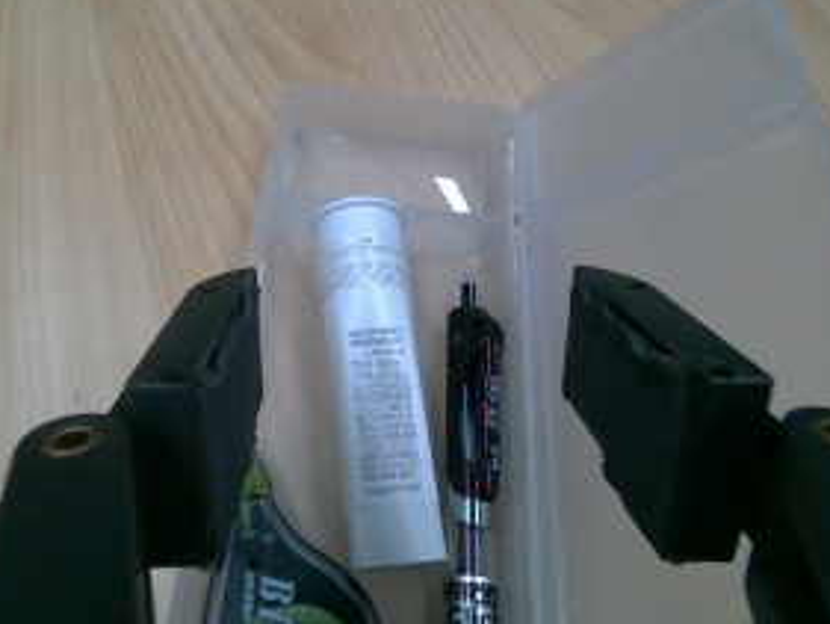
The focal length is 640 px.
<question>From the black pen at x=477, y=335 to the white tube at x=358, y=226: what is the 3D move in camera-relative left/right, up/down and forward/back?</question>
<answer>Left by 3.1 centimeters, up by 2.8 centimeters, back by 0.6 centimeters</answer>
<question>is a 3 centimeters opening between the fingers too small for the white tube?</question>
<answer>Nope</answer>
